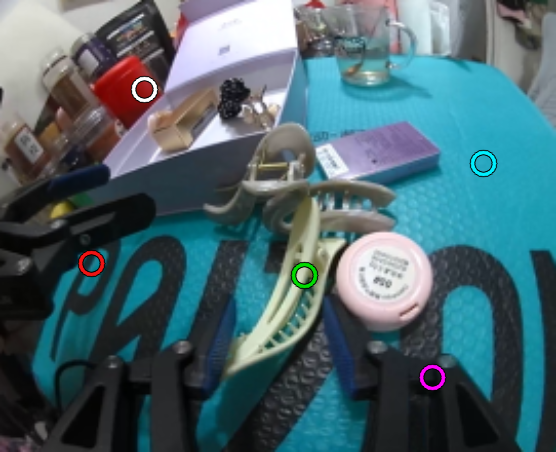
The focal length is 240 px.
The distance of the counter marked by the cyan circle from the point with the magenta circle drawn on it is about 0.178 m.
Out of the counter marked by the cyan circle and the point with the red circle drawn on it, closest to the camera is the counter marked by the cyan circle.
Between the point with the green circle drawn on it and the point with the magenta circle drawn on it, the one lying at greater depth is the point with the green circle drawn on it.
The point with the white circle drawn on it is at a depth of 0.312 m.
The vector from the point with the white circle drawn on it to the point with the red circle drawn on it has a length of 0.284 m.
